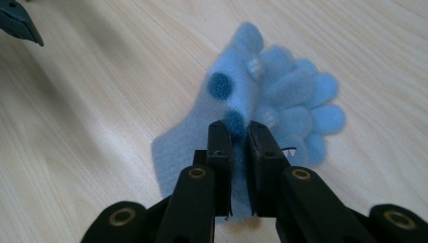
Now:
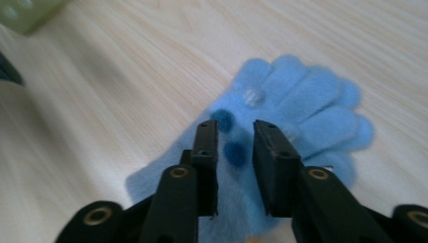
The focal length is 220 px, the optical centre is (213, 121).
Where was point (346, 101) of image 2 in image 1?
[325, 92]
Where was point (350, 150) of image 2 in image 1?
[324, 134]
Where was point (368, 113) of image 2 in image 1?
[342, 104]
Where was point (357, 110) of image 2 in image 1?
[334, 101]
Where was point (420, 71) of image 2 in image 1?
[388, 72]
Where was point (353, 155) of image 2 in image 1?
[326, 138]
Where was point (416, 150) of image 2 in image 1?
[374, 137]
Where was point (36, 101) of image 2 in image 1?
[41, 69]
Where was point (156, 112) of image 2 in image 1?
[159, 89]
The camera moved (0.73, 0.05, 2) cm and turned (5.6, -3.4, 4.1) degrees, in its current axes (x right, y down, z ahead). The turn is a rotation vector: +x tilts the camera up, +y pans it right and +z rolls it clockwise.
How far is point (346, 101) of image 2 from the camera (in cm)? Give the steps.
In image 1: (325, 92)
Lens distortion: small
Without the rotation = (325, 92) rotated by (-5.6, 3.4, -4.1) degrees = (339, 105)
Shift in x = 339 - 346 = -7 px, too small to triangulate
Estimated depth ~ 13.2 cm
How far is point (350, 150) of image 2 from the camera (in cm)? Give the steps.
In image 1: (324, 134)
Lens distortion: small
Without the rotation = (324, 134) rotated by (-5.6, 3.4, -4.1) degrees = (343, 148)
Shift in x = 343 - 350 = -7 px, too small to triangulate
Estimated depth ~ 12.6 cm
